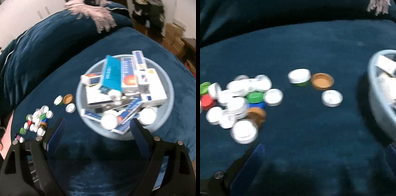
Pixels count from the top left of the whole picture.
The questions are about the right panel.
How far from the camera would you say the scattered plastic bottle caps at pixel [237, 105] is? A rough figure will do. 9 inches
Find the difference in distance from the camera, pixel [273, 62] versus pixel [283, 130]. A rough figure will do. 4 inches
How far into the scene is pixel [303, 149], counting from the camera? A rough figure will do. 8 inches
For this image, determine the depth of pixel [308, 92]. A rough figure will do. 11 inches
